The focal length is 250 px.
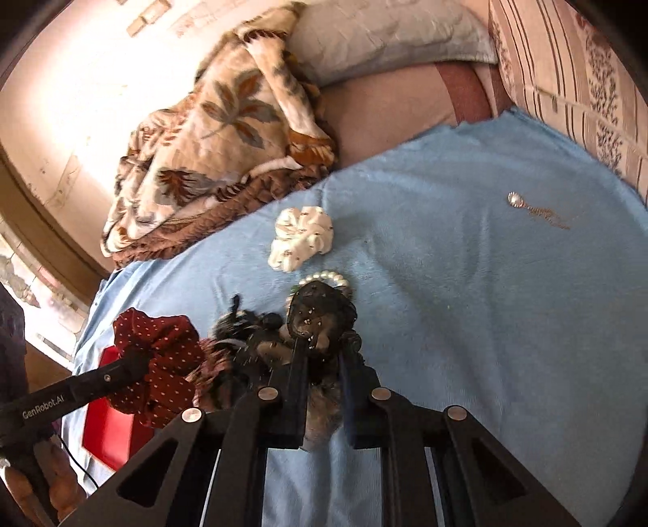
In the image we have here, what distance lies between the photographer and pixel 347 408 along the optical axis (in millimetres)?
74

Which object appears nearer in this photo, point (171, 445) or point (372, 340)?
point (171, 445)

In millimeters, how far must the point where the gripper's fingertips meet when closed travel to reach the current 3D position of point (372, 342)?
89

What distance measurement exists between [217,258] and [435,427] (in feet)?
1.386

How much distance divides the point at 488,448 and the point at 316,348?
84mm

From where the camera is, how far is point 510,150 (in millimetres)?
254

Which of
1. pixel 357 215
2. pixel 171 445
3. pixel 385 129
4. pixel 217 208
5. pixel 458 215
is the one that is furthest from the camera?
pixel 217 208

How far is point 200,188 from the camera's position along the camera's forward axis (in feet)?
1.336

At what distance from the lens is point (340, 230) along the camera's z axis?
0.310 metres

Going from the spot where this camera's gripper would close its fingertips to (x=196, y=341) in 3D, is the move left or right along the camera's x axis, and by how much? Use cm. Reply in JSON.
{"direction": "left", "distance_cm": 9.3}

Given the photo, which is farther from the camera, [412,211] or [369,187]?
[369,187]

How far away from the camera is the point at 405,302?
21.2 cm

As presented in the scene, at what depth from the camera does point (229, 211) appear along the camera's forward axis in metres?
0.467

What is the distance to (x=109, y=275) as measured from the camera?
1.013 meters

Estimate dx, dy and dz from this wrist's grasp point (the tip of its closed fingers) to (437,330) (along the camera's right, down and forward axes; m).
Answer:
(0.094, 0.005, 0.053)

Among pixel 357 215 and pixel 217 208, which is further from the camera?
pixel 217 208

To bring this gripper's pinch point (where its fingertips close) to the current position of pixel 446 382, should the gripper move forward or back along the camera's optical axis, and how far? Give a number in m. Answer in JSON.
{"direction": "forward", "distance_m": 0.026}

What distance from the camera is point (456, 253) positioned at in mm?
214

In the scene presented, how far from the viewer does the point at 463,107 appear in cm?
33.5

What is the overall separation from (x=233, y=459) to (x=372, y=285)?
20.8 centimetres

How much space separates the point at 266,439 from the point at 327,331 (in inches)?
2.42

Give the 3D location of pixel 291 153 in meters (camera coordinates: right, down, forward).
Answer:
(-0.052, -0.234, 0.417)

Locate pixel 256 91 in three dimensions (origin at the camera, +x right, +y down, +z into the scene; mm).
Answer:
(-105, -314, 317)

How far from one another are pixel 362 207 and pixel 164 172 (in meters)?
0.386

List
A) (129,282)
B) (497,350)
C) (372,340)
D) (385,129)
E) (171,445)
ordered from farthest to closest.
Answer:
(129,282) → (385,129) → (372,340) → (497,350) → (171,445)

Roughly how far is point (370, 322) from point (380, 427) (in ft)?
0.505

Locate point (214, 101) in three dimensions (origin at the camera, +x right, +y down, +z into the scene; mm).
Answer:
(-182, -306, 318)
